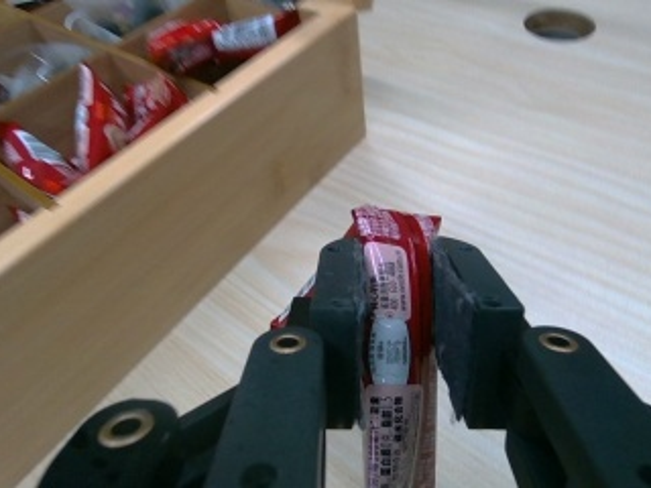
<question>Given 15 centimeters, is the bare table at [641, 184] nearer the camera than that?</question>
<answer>no</answer>
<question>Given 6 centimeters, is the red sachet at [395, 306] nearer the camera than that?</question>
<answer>no</answer>
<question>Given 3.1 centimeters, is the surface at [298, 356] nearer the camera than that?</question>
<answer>no</answer>
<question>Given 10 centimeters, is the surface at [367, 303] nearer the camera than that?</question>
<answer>yes</answer>
